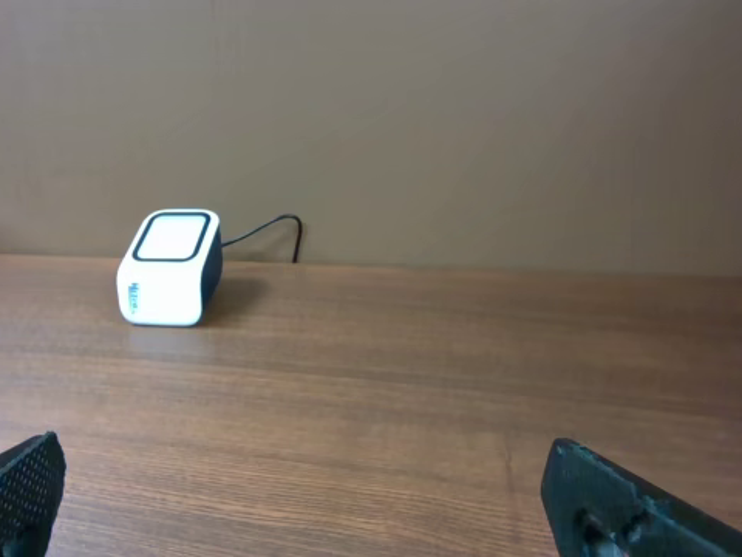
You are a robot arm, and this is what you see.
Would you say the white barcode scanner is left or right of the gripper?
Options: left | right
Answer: left
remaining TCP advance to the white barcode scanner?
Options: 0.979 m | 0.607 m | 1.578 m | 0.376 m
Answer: 0.376 m
